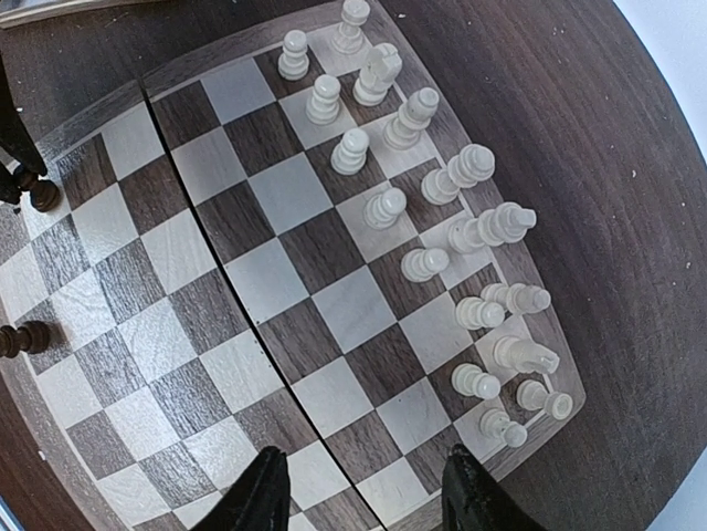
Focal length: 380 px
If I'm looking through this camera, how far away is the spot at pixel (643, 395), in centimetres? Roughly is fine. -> about 24cm
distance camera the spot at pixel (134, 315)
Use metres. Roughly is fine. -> about 0.15m
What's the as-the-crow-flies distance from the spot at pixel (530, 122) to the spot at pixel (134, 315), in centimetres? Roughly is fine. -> about 27cm
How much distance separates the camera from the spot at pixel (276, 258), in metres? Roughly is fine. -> about 0.16m
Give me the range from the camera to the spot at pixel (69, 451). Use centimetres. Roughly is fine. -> about 13cm
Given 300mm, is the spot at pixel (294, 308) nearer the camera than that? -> yes
